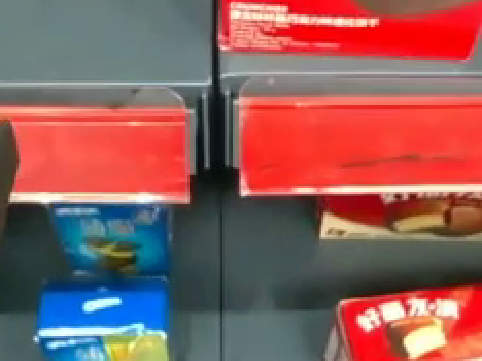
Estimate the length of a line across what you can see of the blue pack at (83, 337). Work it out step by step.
Actual span ≈ 9.7 cm
Edge pixels: (36, 339), (167, 335)
Span in pixels = √((167 - 36)² + (339 - 335)²) = 131 px
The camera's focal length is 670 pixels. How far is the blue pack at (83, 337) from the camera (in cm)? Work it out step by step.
Distance from the camera = focal length × actual span / span in pixels = 670 × 9.7 / 131 = 49.6 cm
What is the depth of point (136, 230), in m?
0.573
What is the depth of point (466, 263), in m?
0.663
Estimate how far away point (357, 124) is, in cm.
25.6
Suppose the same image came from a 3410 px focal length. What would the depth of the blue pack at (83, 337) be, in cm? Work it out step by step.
Distance from the camera = focal length × actual span / span in pixels = 3410 × 9.7 / 131 = 252.5 cm
